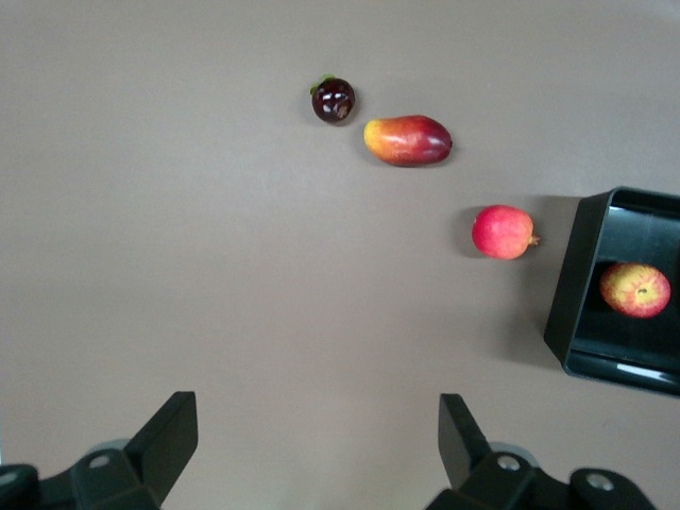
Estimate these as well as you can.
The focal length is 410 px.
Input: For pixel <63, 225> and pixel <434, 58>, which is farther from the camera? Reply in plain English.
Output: Looks like pixel <63, 225>.
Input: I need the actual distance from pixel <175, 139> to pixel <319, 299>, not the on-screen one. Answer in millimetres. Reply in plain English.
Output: I'd say 340 millimeters.
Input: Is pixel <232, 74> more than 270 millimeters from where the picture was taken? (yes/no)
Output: Yes.
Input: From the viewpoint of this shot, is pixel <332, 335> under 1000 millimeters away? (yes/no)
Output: Yes.
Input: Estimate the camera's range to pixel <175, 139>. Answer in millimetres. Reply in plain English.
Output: It's roughly 649 millimeters from the lens.
